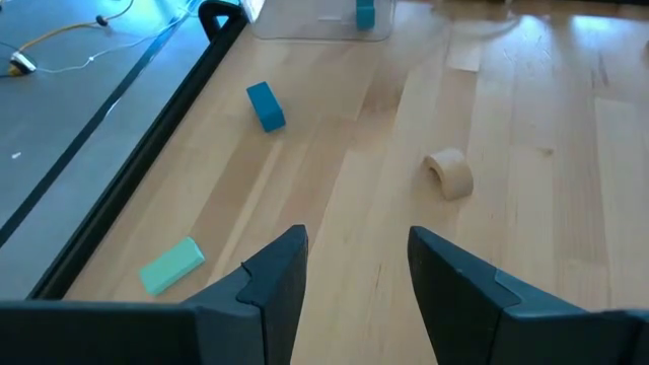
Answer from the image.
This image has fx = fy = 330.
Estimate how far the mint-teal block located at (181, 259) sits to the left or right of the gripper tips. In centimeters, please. 16.6 centimeters left
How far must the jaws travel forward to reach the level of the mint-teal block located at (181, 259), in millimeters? 203 millimeters
